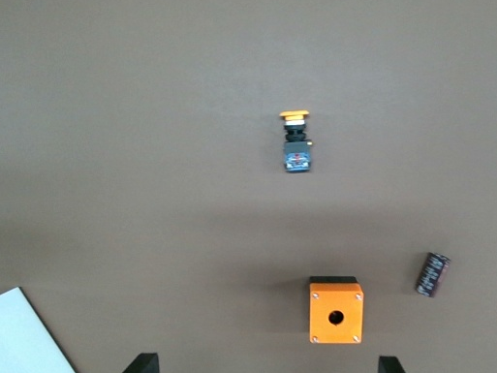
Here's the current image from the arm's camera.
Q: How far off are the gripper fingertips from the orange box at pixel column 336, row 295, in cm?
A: roughly 35.8 centimetres
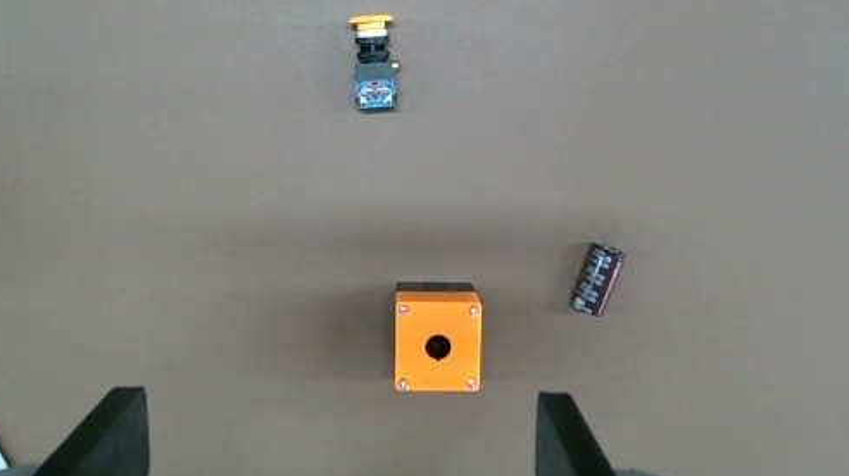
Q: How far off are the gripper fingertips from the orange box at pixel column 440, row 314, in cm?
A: roughly 40.5 centimetres
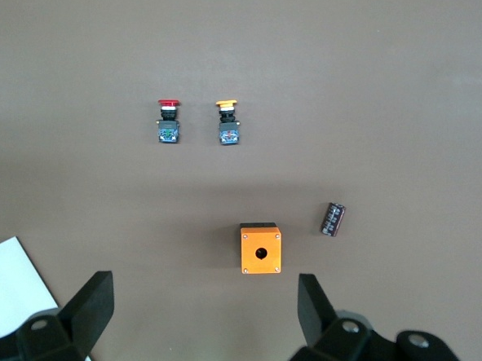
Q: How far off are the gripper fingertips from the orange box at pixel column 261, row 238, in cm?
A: roughly 42.2 centimetres
